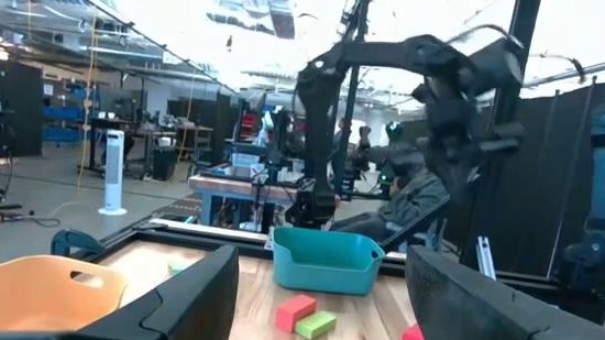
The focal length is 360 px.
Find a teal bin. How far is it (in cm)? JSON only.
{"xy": [317, 251], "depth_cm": 74.1}
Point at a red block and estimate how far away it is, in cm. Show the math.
Location: (297, 307)
Opposite edges: (277, 327), (308, 297)
Span in the image = √((308 − 277)² + (327 − 297)²) = 43 px
True span ≈ 6.3 cm
Depth = focal length × true span ÷ span in the image = 360 × 6.3 ÷ 43 = 52.7 cm
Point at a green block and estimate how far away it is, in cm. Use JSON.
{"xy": [317, 324], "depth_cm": 50.0}
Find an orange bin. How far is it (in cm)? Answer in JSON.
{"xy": [41, 293], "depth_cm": 43.4}
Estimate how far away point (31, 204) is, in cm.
352.3
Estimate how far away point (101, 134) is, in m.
4.846
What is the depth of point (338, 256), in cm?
73.7
